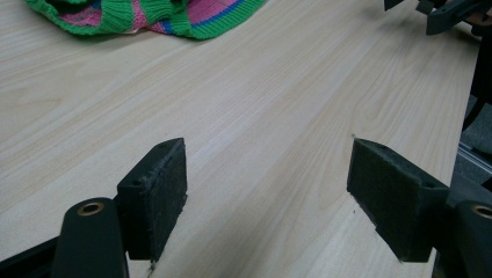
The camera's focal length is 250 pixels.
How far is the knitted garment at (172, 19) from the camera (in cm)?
20.8
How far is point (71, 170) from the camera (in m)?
0.14
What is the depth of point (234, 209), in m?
0.14
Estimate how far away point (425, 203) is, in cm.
6.5
